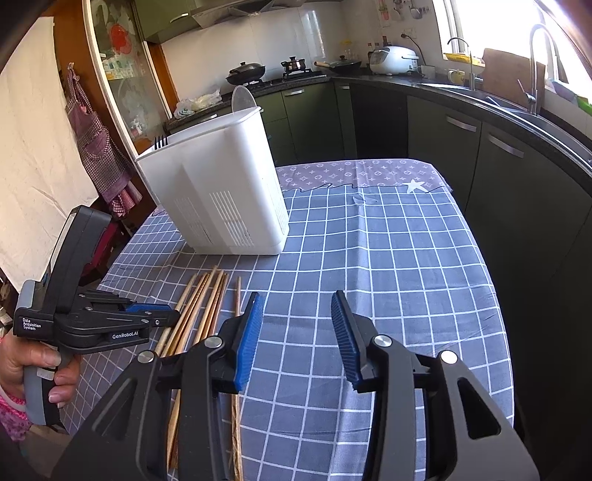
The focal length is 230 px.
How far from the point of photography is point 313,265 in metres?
0.244

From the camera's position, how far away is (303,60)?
56.11 inches

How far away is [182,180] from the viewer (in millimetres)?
203

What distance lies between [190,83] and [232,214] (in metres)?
2.124

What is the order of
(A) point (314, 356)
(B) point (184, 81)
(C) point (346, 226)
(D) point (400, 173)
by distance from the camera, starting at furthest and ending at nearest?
(B) point (184, 81) > (D) point (400, 173) > (C) point (346, 226) > (A) point (314, 356)

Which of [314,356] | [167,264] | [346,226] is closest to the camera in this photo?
[314,356]

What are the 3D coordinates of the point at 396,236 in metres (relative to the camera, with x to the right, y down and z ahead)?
(0.119, -0.009, 0.246)

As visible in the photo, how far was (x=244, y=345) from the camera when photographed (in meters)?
0.079

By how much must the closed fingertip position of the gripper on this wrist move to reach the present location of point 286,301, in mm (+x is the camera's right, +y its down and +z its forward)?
(-9, 20, 90)

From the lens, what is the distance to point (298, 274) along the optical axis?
24.0 centimetres

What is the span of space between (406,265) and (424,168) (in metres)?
0.227

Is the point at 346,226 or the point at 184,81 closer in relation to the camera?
the point at 346,226

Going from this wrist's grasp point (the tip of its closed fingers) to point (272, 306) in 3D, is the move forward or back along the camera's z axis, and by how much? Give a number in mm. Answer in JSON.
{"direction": "forward", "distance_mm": 89}

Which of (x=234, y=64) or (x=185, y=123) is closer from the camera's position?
(x=185, y=123)

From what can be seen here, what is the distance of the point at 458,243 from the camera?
0.215 meters

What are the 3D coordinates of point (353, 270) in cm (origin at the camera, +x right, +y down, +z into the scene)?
(6.1, 2.7, 22.5)

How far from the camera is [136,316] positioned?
0.528ft

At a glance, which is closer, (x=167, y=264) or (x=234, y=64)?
(x=167, y=264)

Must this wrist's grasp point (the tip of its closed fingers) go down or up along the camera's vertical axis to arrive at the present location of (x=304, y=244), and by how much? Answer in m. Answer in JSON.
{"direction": "up", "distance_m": 0.036}

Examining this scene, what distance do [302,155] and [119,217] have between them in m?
1.449

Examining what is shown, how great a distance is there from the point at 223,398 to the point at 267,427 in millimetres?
47

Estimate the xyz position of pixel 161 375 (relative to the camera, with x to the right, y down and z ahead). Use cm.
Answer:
(-4.7, 4.6, 6.1)

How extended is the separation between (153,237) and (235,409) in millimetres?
348

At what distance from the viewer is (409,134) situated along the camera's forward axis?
0.825 metres

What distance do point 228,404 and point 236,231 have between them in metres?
0.177

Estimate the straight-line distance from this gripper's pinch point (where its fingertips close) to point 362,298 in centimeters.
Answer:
9.6

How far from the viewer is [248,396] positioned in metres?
0.157
